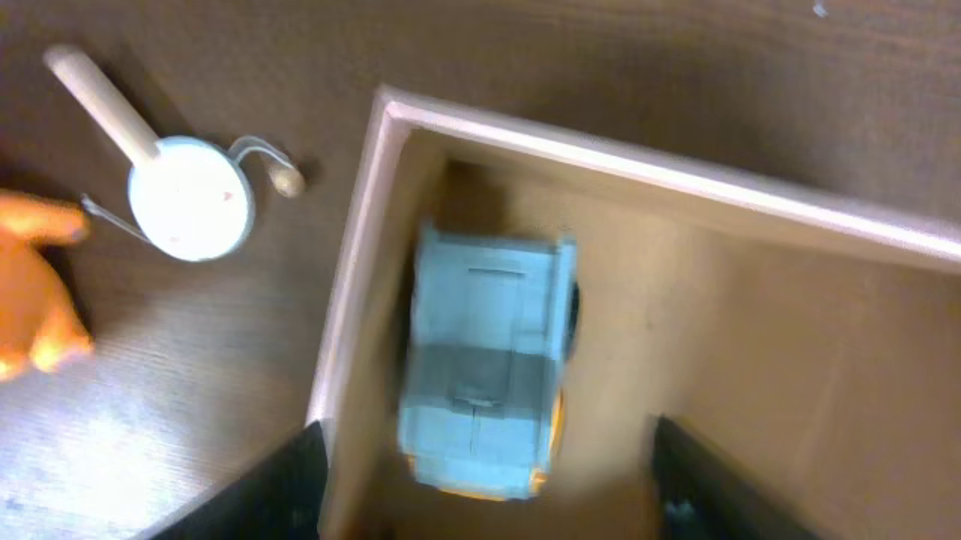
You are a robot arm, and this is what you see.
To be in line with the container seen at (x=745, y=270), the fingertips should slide 111 millimeters right.
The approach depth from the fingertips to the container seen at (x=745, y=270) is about 112 millimeters.
